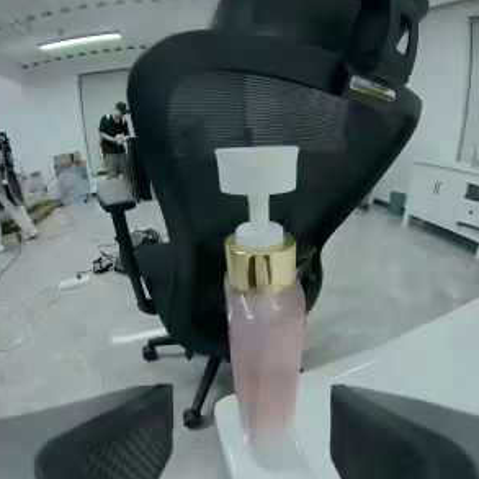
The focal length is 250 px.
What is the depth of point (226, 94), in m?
0.221
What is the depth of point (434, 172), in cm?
207.2
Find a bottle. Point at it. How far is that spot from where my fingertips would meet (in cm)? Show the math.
Where the fingertips would meet: at (233, 387), depth ≈ 10.7 cm
Bottle: at (264, 293), depth ≈ 12.4 cm
Ahead = object depth - fingertip depth = 12.4 - 10.7 = 1.7 cm
Right of the fingertips ≈ 1.5 cm
Down from the fingertips ≈ -4.2 cm
Total distance = √(ahead² + right² + down²) = √(1.7² + 1.5² + (-4.2)²) = 4.8 cm
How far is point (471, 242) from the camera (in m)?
2.122
